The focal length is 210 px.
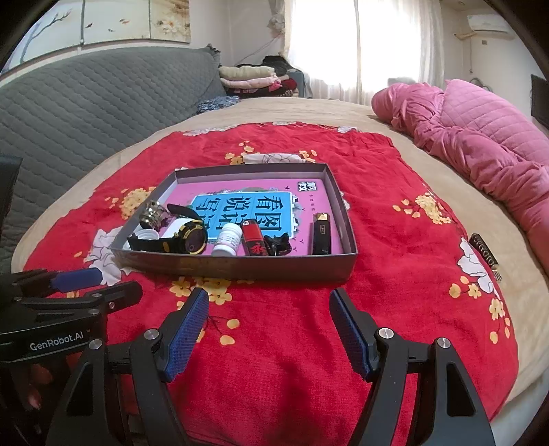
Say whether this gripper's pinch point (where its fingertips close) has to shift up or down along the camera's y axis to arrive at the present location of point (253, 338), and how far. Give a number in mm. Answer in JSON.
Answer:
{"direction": "down", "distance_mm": 55}

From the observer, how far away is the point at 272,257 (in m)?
0.198

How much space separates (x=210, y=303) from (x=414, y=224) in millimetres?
304

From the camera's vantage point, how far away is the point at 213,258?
20.5 cm

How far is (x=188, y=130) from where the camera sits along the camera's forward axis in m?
0.787

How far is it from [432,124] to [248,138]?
0.701m

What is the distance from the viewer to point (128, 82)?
2.126 ft

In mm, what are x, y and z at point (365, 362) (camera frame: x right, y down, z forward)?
(36, 47, 63)

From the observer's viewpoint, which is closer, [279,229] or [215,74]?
[279,229]

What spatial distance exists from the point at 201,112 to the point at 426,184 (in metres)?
1.413

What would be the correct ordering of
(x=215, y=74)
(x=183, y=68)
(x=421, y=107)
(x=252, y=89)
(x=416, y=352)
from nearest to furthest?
(x=416, y=352)
(x=421, y=107)
(x=183, y=68)
(x=215, y=74)
(x=252, y=89)

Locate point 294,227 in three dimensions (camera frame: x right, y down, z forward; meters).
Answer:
(0.031, -0.010, 0.276)

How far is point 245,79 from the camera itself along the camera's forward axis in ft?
5.022

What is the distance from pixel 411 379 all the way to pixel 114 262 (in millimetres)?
366

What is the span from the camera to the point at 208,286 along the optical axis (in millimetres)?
225

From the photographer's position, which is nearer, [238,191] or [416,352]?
[416,352]

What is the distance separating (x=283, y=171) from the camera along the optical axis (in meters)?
0.377

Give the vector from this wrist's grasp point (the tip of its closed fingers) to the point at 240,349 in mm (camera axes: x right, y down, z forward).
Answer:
(-27, 62, 34)

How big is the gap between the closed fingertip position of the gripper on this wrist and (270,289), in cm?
9.0

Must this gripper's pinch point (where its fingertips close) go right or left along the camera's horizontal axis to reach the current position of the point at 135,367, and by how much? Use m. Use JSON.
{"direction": "left", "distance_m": 0.048}

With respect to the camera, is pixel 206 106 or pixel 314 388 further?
pixel 206 106

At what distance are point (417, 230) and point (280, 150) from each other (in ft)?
1.217

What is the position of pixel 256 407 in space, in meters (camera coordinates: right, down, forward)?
(-0.011, 0.132, 0.123)

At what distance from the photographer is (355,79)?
1.964 metres

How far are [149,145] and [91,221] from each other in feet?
1.692

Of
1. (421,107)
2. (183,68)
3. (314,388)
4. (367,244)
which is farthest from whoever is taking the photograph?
(183,68)

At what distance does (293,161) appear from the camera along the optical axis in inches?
16.99
